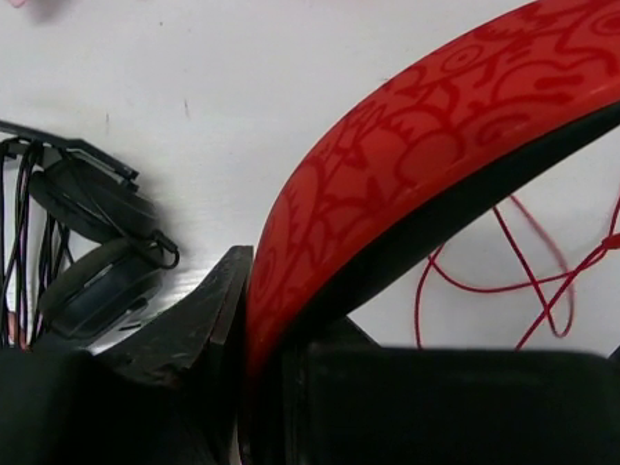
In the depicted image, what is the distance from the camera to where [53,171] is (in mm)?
355

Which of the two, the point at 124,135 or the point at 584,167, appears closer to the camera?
the point at 124,135

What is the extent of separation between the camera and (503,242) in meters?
0.45

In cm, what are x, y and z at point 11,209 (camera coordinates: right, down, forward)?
(-21.4, -1.7, 37.8)

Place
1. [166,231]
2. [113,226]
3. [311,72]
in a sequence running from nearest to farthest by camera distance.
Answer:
[113,226] < [166,231] < [311,72]

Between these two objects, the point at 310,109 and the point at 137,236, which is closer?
the point at 137,236

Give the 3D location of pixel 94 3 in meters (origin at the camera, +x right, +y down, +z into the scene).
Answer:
(-0.181, -0.193, 0.438)

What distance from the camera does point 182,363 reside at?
0.07 meters

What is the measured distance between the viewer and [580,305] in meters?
0.45

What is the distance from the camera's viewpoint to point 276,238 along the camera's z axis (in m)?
0.09

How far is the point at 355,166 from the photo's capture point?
0.08 metres

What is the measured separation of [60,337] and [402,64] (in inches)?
13.49

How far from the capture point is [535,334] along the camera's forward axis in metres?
0.44

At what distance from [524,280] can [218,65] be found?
1.005 ft

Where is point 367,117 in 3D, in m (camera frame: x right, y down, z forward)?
(0.009, -0.019, 0.087)

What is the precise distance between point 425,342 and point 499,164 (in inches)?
14.88

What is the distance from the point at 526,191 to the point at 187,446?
44.2cm

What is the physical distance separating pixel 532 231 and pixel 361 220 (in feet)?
1.37

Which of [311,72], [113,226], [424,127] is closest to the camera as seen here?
[424,127]

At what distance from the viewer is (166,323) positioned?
0.09m

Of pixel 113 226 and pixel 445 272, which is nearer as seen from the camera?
pixel 113 226

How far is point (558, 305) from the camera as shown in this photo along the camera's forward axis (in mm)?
447

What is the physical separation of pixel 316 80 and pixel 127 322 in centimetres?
24.3
